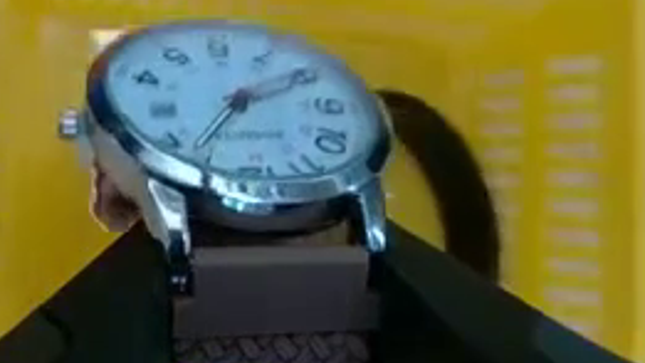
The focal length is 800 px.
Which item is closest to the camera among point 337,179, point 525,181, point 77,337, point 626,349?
point 77,337

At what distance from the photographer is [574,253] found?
0.209 meters

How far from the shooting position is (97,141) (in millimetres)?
97

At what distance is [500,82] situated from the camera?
0.731 ft

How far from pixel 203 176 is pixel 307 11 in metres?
0.119

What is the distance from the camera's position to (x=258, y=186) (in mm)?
91

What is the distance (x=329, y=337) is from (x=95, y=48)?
0.135 m

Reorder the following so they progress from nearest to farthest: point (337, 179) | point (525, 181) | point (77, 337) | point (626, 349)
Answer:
point (77, 337)
point (337, 179)
point (626, 349)
point (525, 181)

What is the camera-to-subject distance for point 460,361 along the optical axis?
0.074m

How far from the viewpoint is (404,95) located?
0.220 m

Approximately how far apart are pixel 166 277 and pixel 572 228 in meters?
0.146

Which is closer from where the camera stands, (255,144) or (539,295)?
(255,144)

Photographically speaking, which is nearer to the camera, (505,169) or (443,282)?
(443,282)

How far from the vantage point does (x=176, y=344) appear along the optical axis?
88 millimetres

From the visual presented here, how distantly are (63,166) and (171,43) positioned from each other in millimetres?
103

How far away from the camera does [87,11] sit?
19.3 centimetres

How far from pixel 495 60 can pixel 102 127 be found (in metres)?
0.150

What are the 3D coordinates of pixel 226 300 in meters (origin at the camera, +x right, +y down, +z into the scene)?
(-0.011, 0.013, 0.088)

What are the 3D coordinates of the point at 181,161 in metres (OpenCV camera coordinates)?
(-0.016, -0.002, 0.092)

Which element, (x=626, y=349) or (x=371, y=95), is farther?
(x=626, y=349)

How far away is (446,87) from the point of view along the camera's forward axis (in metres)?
0.228

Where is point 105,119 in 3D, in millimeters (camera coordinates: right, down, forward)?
(-27, -7, 95)

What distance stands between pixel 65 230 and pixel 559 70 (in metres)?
0.130
